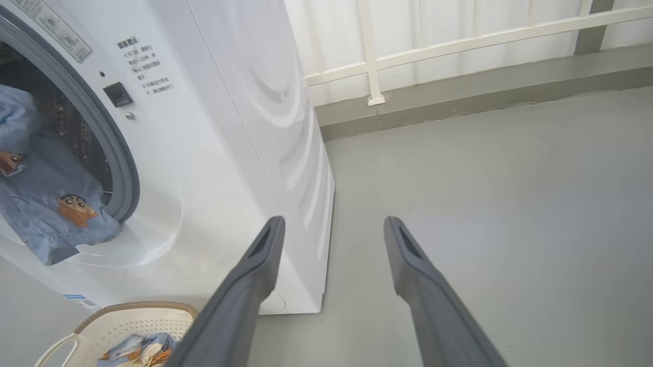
Question: At what distance from the camera does the spot at pixel (111,67) appear?
Answer: Approximately 217 mm.

Question: At what distance from the camera does the spot at pixel (225,155) appear?
Answer: Approximately 246 mm.

Question: At what distance from the camera does the spot at pixel (153,217) appear?
Answer: Approximately 341 mm.

Question: At what distance from the camera does the spot at pixel (369,282) appear?
Answer: Approximately 486 mm.

Question: At what distance from the camera does the spot at pixel (520,267) appear?
Answer: Approximately 430 mm.

